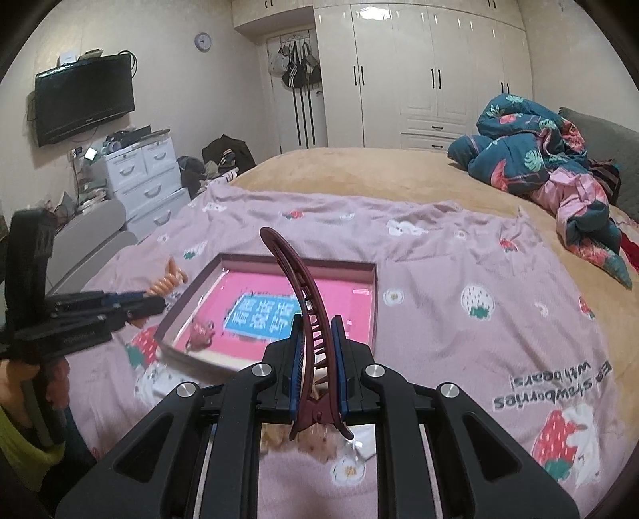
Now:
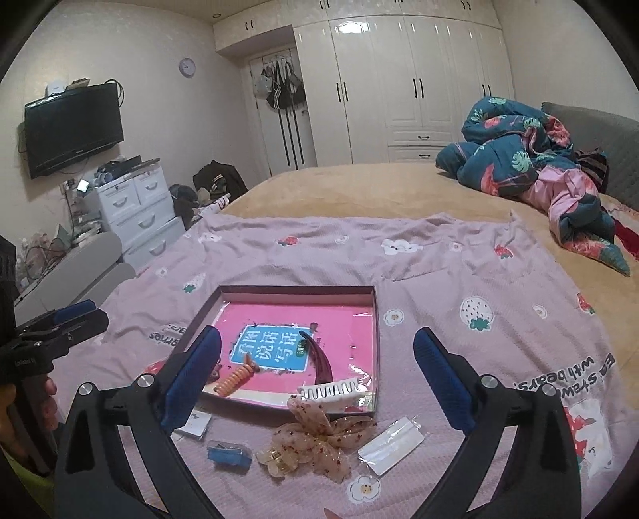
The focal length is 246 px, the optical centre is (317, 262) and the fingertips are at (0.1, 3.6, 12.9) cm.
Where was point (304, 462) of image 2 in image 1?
[289, 437]
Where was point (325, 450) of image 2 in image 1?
[312, 426]
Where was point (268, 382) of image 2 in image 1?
[260, 351]
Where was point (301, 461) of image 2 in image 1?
[286, 436]
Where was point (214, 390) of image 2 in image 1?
[205, 356]
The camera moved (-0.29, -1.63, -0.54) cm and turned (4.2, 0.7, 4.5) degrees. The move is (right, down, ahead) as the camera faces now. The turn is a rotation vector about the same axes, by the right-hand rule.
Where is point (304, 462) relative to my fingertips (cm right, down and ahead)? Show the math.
Match in image 1: (289, 437)
Lens distortion: too large to triangulate
Depth ≈ 18.7 cm
Right of the camera ≈ -1.3 cm
Down from the camera ≈ 20.3 cm
From the fingertips = (right, down, depth) − fingertips = (-1.3, 20.3, 18.7) − (0.1, 3.6, 12.9) = (-1.4, 16.7, 5.8) cm
Is that point where the fingertips would close? no
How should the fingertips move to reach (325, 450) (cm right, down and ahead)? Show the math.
Match in image 1: (312, 426)
Lens distortion: too large to triangulate
Depth ≈ 19.5 cm
Right of the camera ≈ 0.9 cm
Down from the camera ≈ 19.0 cm
From the fingertips = (right, down, depth) − fingertips = (0.9, 19.0, 19.5) − (0.1, 3.6, 12.9) = (0.8, 15.4, 6.6) cm
Is that point where the fingertips would close? no
